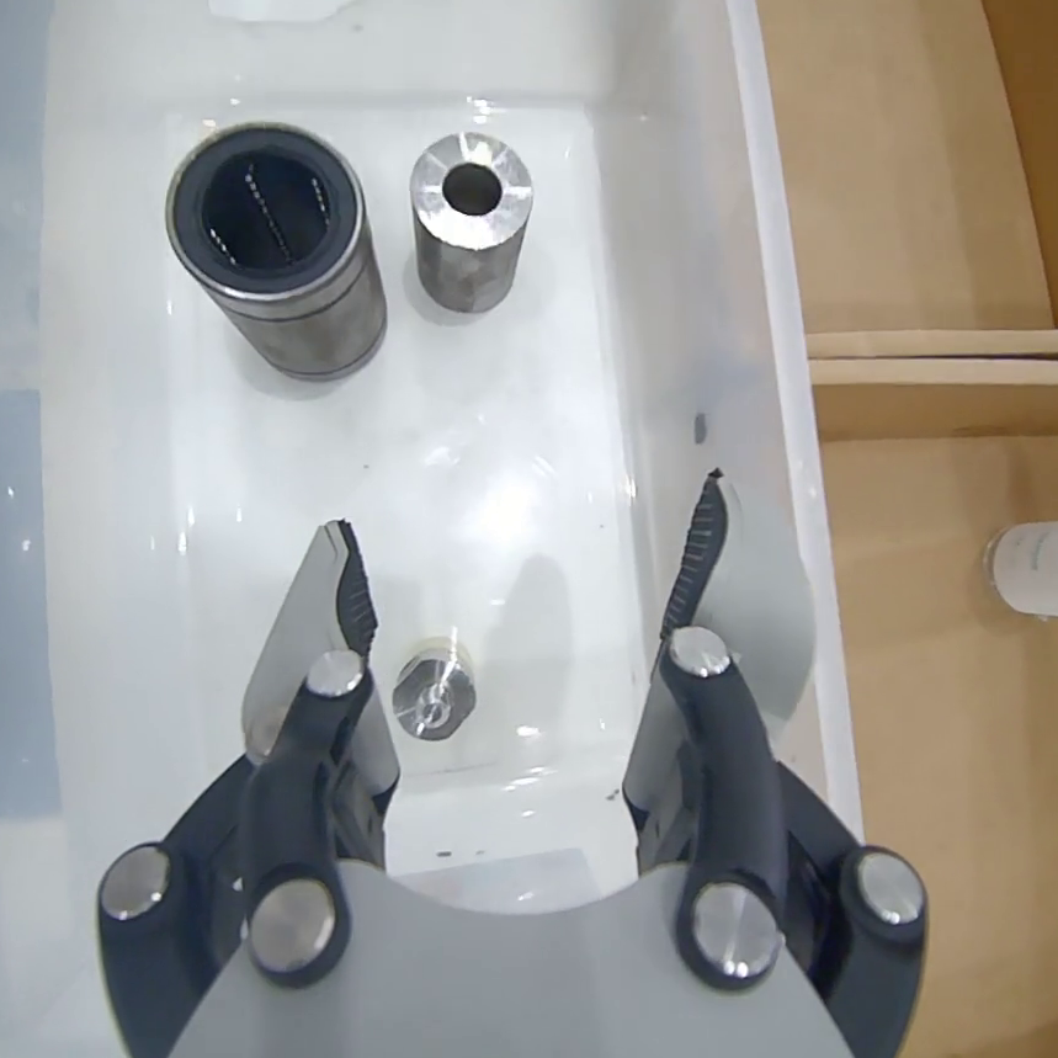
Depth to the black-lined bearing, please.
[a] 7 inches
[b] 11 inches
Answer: a
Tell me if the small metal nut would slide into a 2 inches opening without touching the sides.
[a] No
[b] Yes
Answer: b
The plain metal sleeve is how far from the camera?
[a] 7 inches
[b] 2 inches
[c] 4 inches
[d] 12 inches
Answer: a
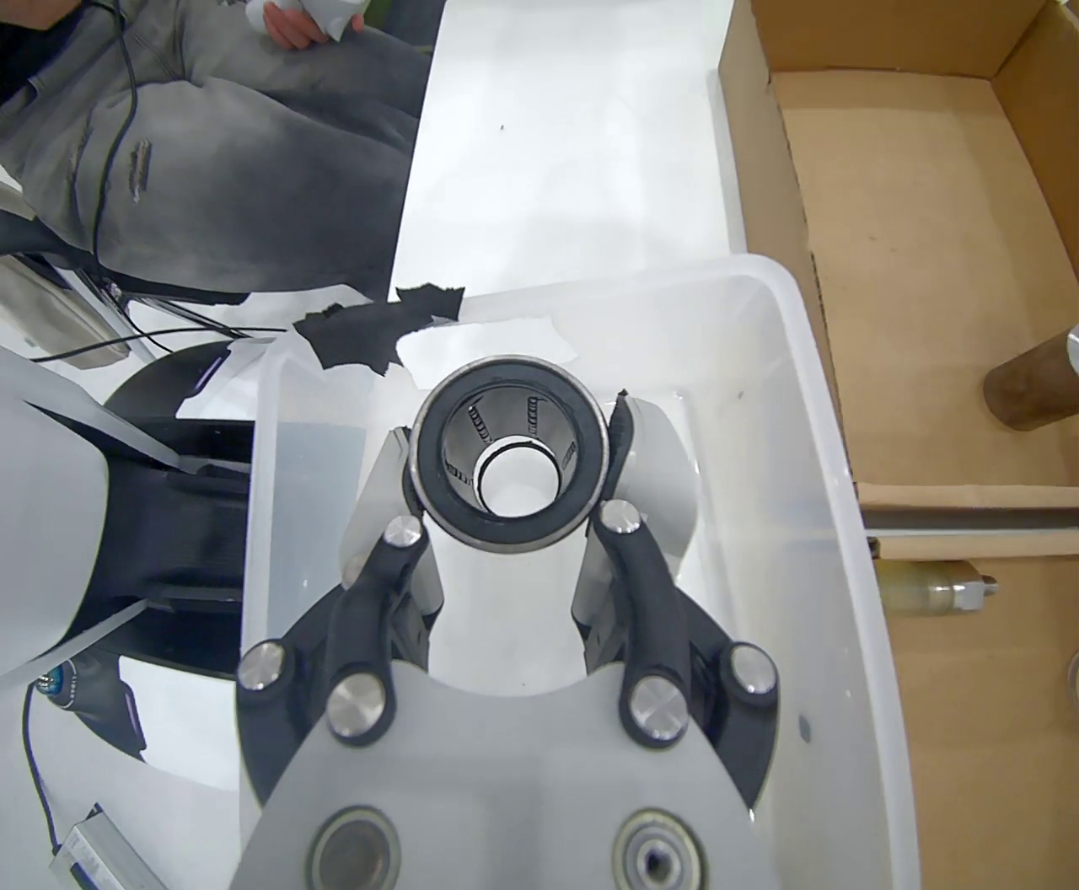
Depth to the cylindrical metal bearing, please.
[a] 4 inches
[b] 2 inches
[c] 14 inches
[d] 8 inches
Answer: a
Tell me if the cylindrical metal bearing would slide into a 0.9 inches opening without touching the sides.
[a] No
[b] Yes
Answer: a
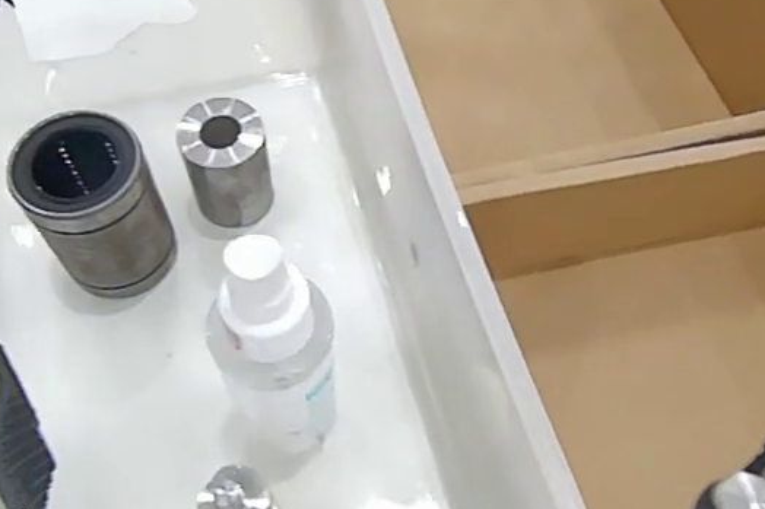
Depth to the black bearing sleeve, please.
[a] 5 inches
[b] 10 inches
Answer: b
